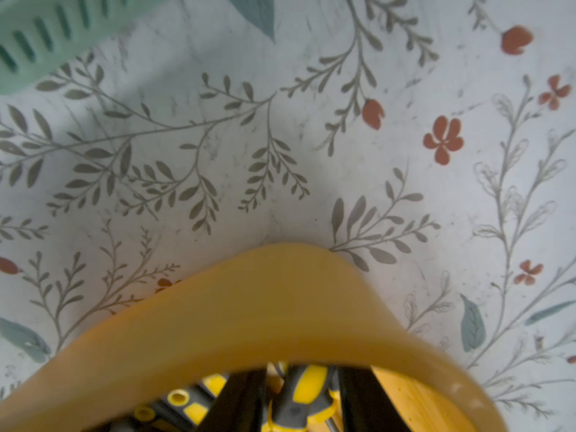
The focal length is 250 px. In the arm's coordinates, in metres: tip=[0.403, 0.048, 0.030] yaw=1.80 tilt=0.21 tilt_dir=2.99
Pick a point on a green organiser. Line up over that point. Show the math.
Green organiser: at (21, 35)
Spot straight below the gripper: (303, 315)
Error right in the image: about -0.093 m
Error up in the image: about 0.105 m
Image right, in the arm's axes = (cos(yaw), sin(yaw)) = (cos(1.80), sin(1.80)) = (-0.227, 0.974)
Image up, in the arm's axes = (-sin(yaw), cos(yaw)) = (-0.974, -0.227)
Move = error right * image right + error up * image up = -0.093 * (-0.227, 0.974) + 0.105 * (-0.974, -0.227) = (-0.081, -0.114) m
Target = tip + move = (0.403, 0.048) + (-0.081, -0.114) = (0.322, -0.066) m
Distance to move = sqrt((-0.081)^2 + (-0.114)^2) = 0.140 m
Lined up before the move (within 0.02 m)? 0.140 >= 0.02, so no
